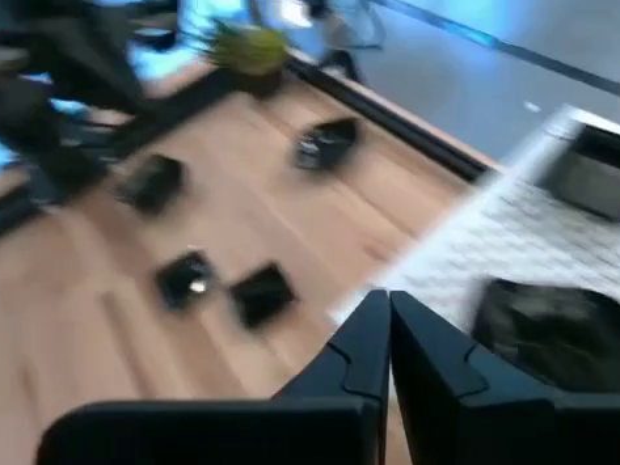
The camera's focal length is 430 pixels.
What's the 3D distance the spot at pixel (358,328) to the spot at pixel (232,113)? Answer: 65 centimetres
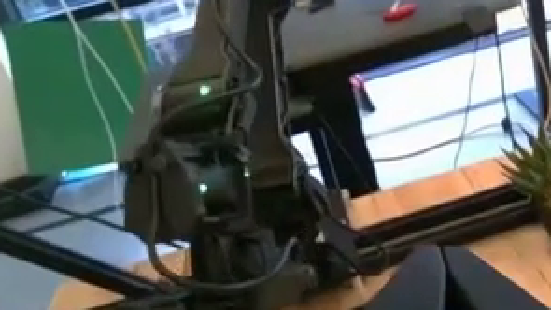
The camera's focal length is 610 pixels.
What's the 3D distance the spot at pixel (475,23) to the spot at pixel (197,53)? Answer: 68 centimetres
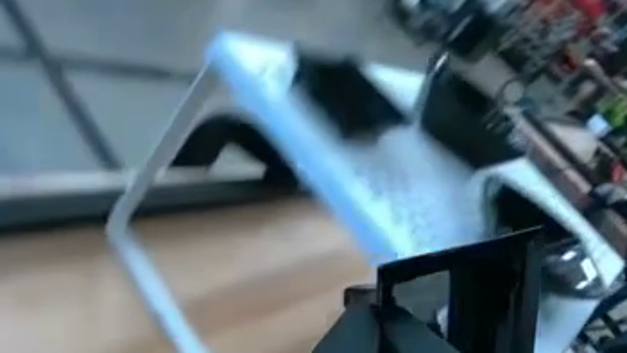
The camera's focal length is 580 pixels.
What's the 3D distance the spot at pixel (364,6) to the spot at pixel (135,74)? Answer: 330 centimetres
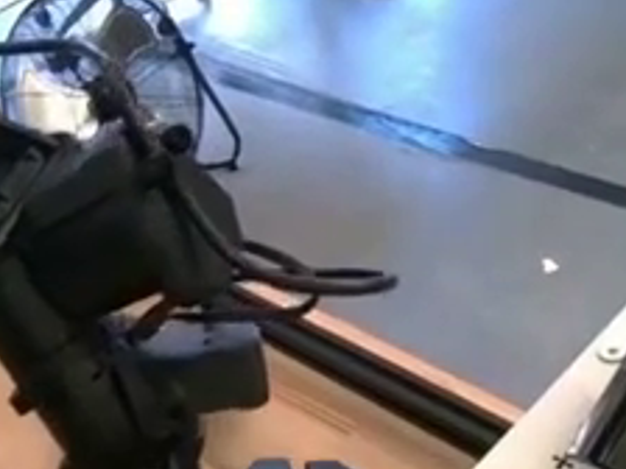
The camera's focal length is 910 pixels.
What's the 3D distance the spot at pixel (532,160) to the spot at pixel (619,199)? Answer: 26 centimetres
